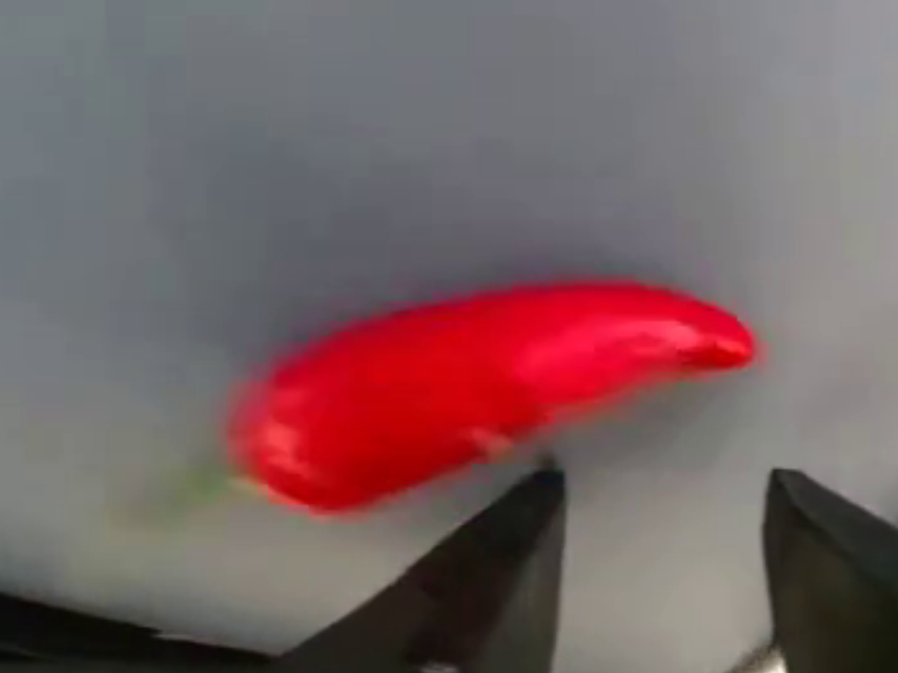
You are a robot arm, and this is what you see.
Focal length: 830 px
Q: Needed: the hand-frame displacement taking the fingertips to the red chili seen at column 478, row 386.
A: 0.7 in to the left, 0.9 in up, 0.6 in back
